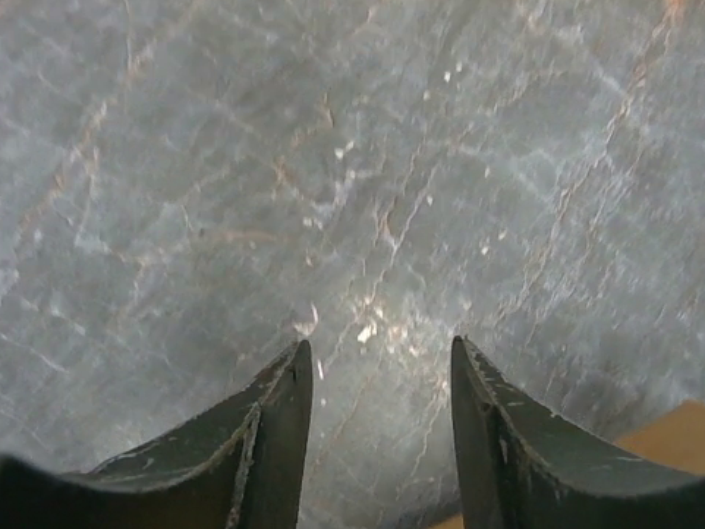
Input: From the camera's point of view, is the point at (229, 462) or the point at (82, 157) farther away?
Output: the point at (82, 157)
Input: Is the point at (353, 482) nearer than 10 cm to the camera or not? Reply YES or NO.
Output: NO
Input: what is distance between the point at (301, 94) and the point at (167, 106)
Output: 5.2 cm
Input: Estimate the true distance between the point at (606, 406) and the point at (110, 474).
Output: 24.3 cm
